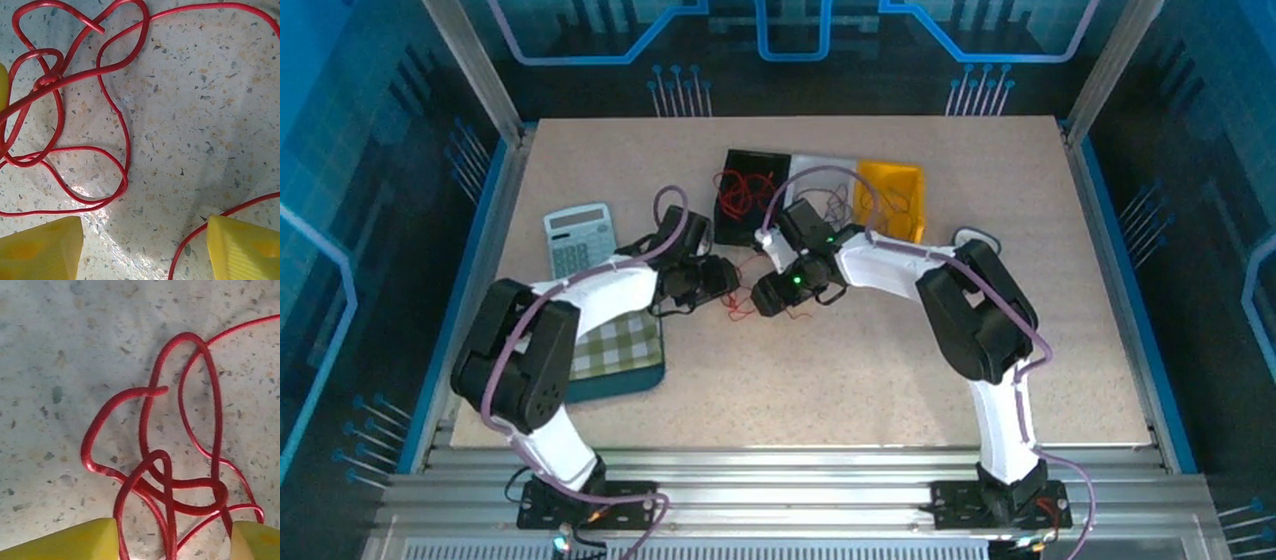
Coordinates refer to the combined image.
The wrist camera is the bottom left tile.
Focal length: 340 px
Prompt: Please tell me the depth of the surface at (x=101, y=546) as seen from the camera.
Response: Approximately 7.8 cm

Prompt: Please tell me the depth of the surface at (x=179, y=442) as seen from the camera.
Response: Approximately 12.9 cm

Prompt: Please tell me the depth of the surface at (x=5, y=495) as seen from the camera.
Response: Approximately 11.0 cm

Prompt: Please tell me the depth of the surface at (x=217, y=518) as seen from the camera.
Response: Approximately 14.0 cm

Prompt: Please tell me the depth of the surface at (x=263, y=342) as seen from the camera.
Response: Approximately 13.6 cm

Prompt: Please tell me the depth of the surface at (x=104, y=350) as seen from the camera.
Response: Approximately 11.4 cm

